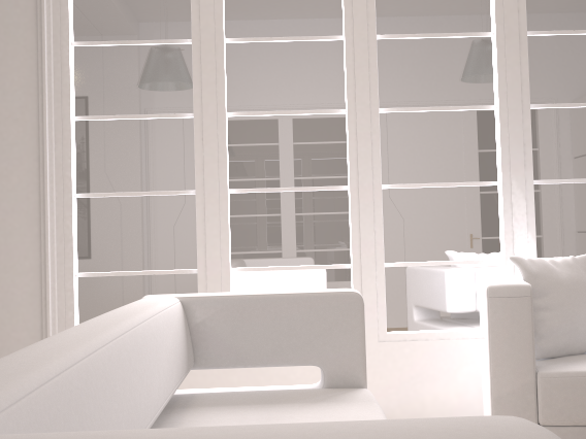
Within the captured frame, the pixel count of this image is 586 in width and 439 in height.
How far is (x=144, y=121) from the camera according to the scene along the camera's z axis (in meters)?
4.79

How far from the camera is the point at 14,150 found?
474cm

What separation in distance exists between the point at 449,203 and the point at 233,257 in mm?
1167

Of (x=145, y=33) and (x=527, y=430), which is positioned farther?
(x=145, y=33)

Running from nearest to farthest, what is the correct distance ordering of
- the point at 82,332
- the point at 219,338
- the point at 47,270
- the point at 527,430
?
1. the point at 527,430
2. the point at 82,332
3. the point at 219,338
4. the point at 47,270

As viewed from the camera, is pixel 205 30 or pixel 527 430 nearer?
pixel 527 430

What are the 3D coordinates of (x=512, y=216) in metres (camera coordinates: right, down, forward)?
(1.15, -0.01, 4.76)

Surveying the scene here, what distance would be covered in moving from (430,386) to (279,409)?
2098mm

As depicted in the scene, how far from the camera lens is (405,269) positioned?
4.80 meters

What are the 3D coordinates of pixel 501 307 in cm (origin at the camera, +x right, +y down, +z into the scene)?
(82, 35, 358)

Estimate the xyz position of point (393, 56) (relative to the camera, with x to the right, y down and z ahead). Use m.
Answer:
(0.53, -0.87, 4.82)

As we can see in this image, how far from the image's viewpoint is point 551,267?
158 inches

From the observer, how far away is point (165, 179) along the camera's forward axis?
4.79 metres

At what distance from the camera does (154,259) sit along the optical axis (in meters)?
4.78

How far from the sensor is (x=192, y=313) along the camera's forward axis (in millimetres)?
3251

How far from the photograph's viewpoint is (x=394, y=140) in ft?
15.8

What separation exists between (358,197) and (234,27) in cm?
111

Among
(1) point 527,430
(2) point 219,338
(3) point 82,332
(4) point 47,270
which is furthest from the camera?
(4) point 47,270

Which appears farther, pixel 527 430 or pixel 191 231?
pixel 191 231

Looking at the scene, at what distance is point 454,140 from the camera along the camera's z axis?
4809 mm

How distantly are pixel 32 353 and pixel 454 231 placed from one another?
3424 mm

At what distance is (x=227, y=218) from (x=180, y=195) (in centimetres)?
28

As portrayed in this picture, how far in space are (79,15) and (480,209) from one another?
7.68 feet
